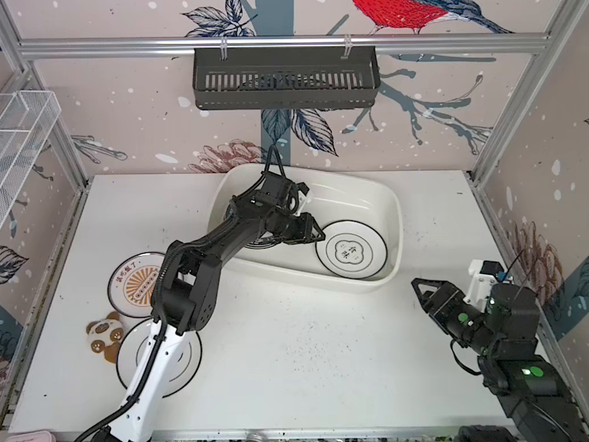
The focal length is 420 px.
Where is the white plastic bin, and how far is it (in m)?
(331, 192), 1.148 m
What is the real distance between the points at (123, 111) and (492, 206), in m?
1.07
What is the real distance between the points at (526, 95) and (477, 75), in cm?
13.1
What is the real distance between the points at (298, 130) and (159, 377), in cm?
75.5
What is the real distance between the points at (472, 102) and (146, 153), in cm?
89.7
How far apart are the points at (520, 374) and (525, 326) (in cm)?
6.6
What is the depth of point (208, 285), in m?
0.65
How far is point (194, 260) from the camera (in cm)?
69.1
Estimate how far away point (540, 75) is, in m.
0.99
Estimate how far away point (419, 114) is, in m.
1.13
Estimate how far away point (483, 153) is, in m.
1.22
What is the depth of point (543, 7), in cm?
90.2
